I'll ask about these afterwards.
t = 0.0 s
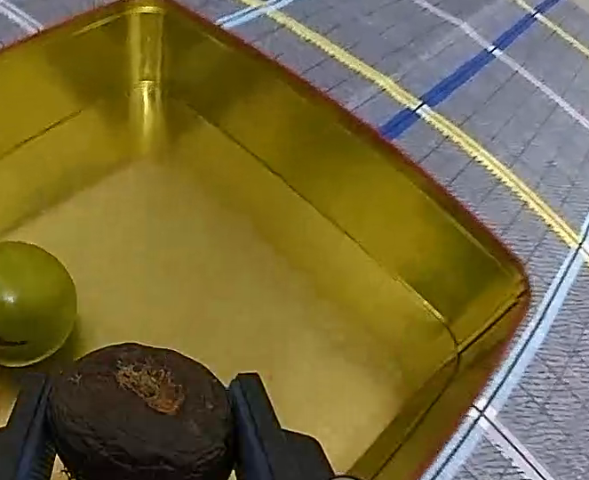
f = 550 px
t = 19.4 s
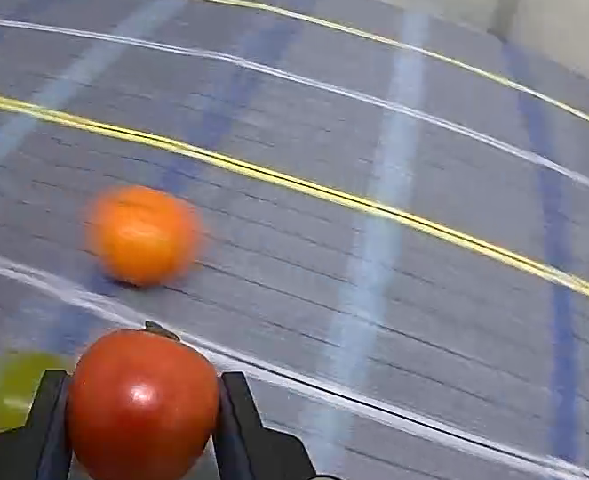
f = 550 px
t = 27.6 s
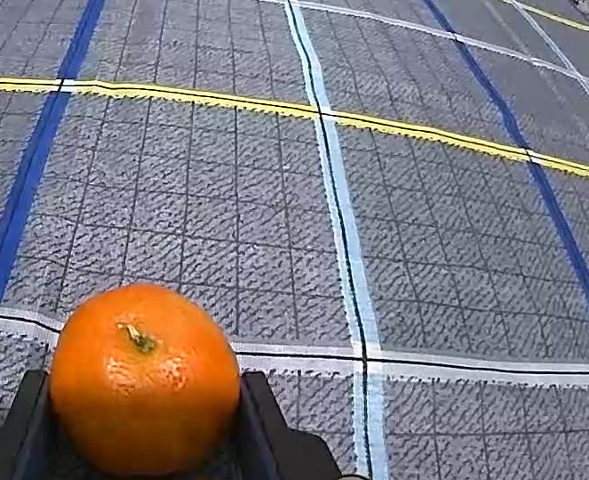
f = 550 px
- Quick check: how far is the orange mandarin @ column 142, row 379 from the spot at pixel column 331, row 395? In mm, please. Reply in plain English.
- Measured in 3D, the distance from the orange mandarin @ column 142, row 379 to the spot at pixel column 331, row 395 is 57 mm.
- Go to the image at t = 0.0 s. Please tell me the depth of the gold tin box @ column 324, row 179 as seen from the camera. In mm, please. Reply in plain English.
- The z-distance from the camera to the gold tin box @ column 324, row 179 is 194 mm.
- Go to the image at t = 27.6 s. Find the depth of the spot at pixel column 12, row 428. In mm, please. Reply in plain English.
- The spot at pixel column 12, row 428 lies at roughly 82 mm from the camera.
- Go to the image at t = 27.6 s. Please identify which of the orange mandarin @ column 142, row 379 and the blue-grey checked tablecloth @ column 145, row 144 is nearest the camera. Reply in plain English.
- In the comparison between the orange mandarin @ column 142, row 379 and the blue-grey checked tablecloth @ column 145, row 144, the closer to the camera is the orange mandarin.
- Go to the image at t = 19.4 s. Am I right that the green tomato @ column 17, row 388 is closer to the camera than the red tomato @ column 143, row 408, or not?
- no
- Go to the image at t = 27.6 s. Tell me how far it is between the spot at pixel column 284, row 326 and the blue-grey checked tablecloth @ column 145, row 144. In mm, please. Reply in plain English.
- The 3D distance between the spot at pixel column 284, row 326 and the blue-grey checked tablecloth @ column 145, row 144 comes to 82 mm.
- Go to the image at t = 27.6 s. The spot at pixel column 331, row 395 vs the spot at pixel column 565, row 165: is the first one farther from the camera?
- no
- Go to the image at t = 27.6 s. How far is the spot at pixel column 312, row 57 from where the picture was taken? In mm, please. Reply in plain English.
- The spot at pixel column 312, row 57 lies at roughly 245 mm from the camera.
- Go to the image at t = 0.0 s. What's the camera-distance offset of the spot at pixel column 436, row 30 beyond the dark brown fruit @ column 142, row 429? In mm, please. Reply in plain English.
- Along the optical axis, the spot at pixel column 436, row 30 is offset behind the dark brown fruit @ column 142, row 429 by 226 mm.
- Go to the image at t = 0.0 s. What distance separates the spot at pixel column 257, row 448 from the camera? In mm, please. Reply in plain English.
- The spot at pixel column 257, row 448 lies at roughly 92 mm from the camera.
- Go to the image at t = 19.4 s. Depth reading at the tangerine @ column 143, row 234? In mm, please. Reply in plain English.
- The tangerine @ column 143, row 234 sits 201 mm from the camera.
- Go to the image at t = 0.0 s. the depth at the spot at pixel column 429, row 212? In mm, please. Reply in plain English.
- The estimated depth of the spot at pixel column 429, row 212 from the camera is 172 mm.
